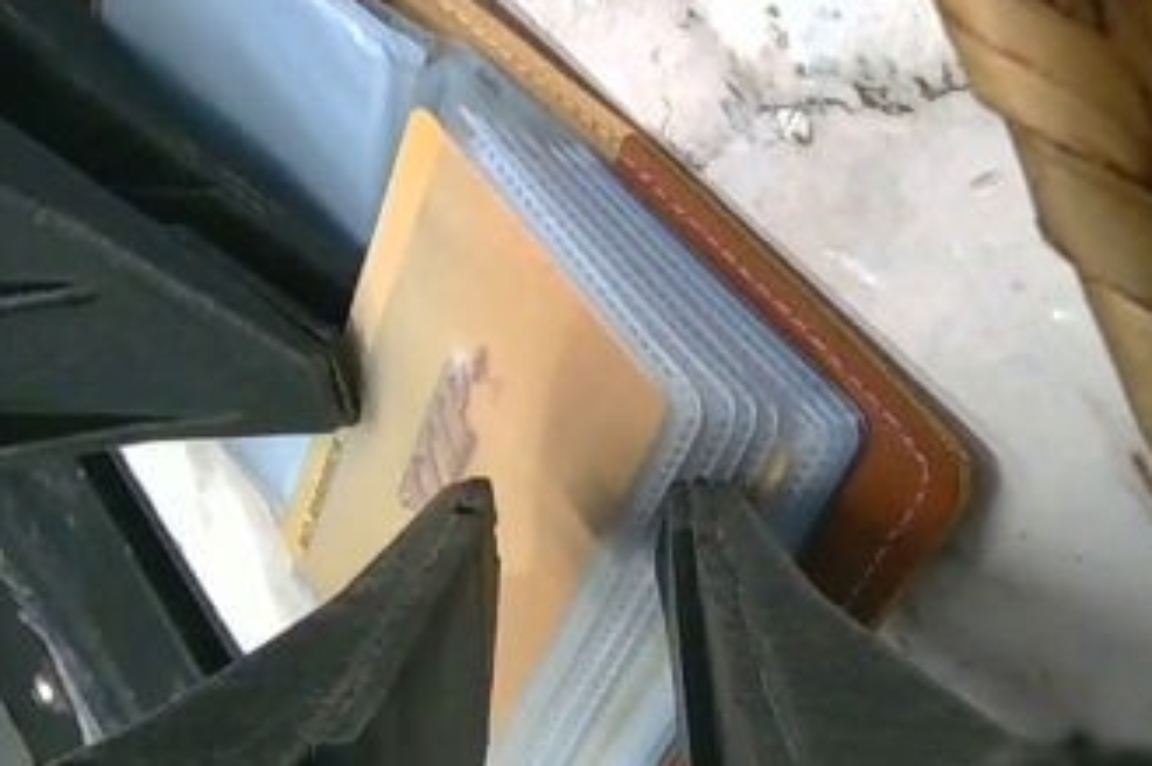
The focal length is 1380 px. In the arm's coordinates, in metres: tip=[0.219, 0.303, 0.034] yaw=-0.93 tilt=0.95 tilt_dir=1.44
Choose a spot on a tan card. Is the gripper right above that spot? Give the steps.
Tan card: at (498, 379)
Spot straight below the gripper: (625, 501)
Offset right in the picture ≈ -0.023 m
Offset up in the picture ≈ 0.010 m
Picture right, in the arm's axes = (cos(yaw), sin(yaw)) = (cos(-0.93), sin(-0.93)) = (0.598, -0.802)
Picture up, in the arm's axes = (-sin(yaw), cos(yaw)) = (0.802, 0.598)
Move = offset right × picture right + offset up × picture up = -0.023 × (0.598, -0.802) + 0.010 × (0.802, 0.598) = (-0.006, 0.024) m
Target = tip + move = (0.219, 0.303) + (-0.006, 0.024) = (0.213, 0.327) m
Distance to move = √((-0.006)² + 0.024²) = 0.025 m
Lined up (within 0.02 m)? 0.025 ≥ 0.02, so no
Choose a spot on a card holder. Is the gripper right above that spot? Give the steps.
Card holder: at (901, 498)
Spot straight below the gripper: (625, 501)
Offset right in the picture ≈ 0.029 m
Offset up in the picture ≈ 0.005 m
Picture right, in the arm's axes = (cos(yaw), sin(yaw)) = (cos(-0.93), sin(-0.93)) = (0.598, -0.802)
Picture up, in the arm's axes = (-sin(yaw), cos(yaw)) = (0.802, 0.598)
Move = offset right × picture right + offset up × picture up = 0.029 × (0.598, -0.802) + 0.005 × (0.802, 0.598) = (0.021, -0.020) m
Target = tip + move = (0.219, 0.303) + (0.021, -0.020) = (0.240, 0.283) m
Distance to move = √(0.021² + (-0.020)²) = 0.029 m
Lined up (within 0.02 m)? 0.029 ≥ 0.02, so no
